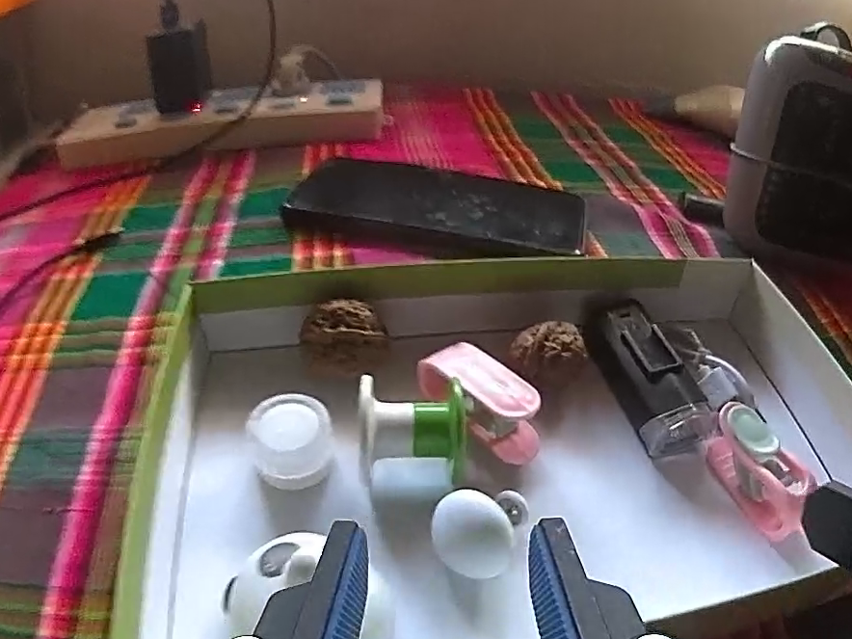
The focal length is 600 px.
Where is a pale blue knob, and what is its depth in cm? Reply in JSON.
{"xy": [475, 545], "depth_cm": 15.6}
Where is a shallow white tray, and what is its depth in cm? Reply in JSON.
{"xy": [649, 560], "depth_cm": 17.3}
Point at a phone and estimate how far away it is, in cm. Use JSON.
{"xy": [437, 208], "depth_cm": 30.1}
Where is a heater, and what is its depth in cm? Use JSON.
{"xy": [822, 155], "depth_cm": 25.4}
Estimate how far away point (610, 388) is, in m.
0.224
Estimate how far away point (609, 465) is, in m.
0.199
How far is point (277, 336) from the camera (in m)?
0.227
